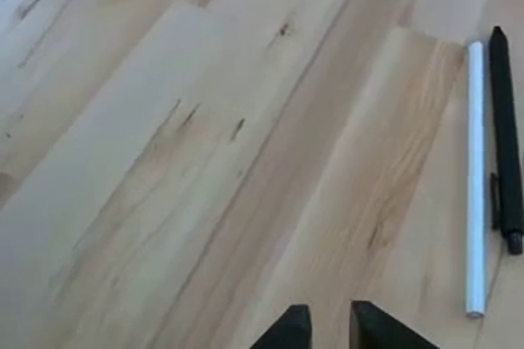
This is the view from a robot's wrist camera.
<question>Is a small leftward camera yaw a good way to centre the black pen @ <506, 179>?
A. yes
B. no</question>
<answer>B</answer>
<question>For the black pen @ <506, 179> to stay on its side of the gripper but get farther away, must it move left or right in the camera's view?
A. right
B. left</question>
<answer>A</answer>
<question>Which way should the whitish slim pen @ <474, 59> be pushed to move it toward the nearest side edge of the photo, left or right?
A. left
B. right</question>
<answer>B</answer>
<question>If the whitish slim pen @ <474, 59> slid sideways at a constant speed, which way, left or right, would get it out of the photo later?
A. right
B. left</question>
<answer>B</answer>
